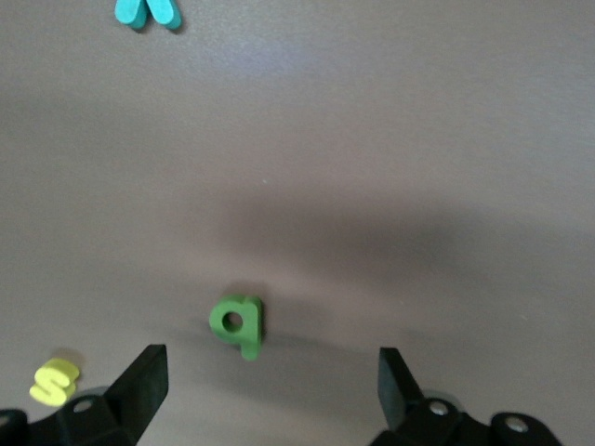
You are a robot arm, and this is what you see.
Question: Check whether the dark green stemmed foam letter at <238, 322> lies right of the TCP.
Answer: nope

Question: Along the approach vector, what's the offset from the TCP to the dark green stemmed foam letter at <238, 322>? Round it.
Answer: roughly 2 cm

